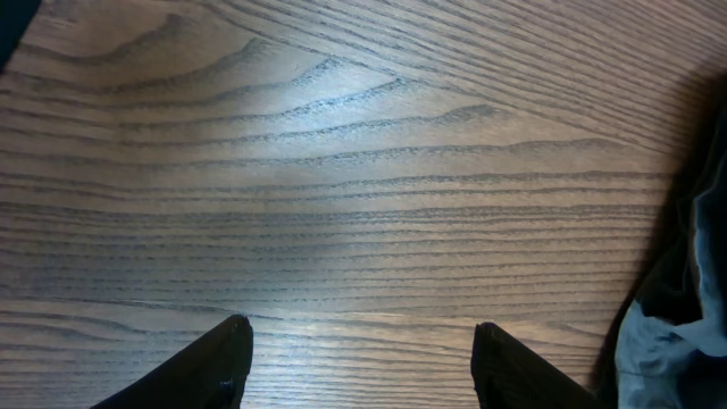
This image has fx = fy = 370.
Measured only along the gripper's pointing direction, how far away from the fingertips is the grey cloth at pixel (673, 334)? 122 millimeters
how far left or right do the fingers have to go to be in line with the grey cloth right: 219 millimeters
